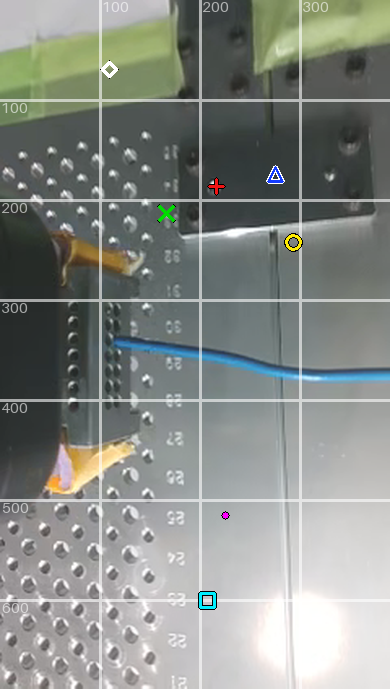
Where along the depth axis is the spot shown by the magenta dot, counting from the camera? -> 248mm.
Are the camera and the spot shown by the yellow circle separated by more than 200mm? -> Yes.
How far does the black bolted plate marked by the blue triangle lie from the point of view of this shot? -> 257mm.
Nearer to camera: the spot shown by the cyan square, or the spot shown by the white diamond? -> The spot shown by the cyan square.
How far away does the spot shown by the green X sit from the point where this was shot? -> 274mm.
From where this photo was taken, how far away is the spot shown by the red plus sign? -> 264mm.
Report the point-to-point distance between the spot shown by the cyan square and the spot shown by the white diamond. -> 302mm.
